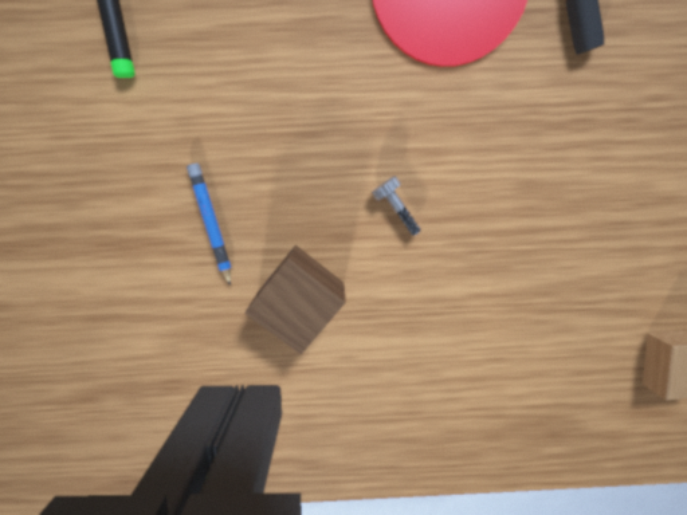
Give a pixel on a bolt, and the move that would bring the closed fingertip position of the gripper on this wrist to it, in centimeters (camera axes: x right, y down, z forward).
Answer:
(396, 203), offset (6.8, -8.2, 13.7)

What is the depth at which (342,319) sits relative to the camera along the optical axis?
29.7cm

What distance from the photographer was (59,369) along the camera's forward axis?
0.300m

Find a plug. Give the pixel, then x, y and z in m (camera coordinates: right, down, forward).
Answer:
(585, 24), at (0.147, -0.141, 0.244)

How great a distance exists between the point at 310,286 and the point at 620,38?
0.836 feet

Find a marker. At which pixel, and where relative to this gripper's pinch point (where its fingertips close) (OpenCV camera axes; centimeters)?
(116,38), offset (-10.4, -17.8, 11.4)

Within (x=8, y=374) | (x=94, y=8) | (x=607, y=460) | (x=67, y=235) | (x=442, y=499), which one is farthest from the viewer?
(x=442, y=499)

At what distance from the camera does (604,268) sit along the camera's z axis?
11.51 inches

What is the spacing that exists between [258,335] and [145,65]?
0.196 metres

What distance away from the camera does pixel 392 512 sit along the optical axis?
105.3 centimetres

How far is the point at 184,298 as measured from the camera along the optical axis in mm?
290

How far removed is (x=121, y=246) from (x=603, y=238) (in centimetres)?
34.1

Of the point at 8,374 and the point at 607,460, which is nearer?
the point at 8,374

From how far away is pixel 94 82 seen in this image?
258mm

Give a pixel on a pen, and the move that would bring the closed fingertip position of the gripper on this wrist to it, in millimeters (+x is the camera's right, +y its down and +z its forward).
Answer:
[209, 219], offset (-57, -72, 142)

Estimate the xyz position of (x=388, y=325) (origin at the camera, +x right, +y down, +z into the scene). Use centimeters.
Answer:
(3.3, 5.0, 29.8)

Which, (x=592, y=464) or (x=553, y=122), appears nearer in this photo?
(x=553, y=122)

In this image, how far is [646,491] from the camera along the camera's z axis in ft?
3.462

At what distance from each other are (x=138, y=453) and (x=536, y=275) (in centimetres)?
33.4

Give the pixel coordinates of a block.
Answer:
(298, 299)

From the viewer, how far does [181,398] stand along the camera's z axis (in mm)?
308

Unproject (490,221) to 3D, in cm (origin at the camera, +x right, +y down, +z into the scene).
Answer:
(10.3, -2.5, 28.3)
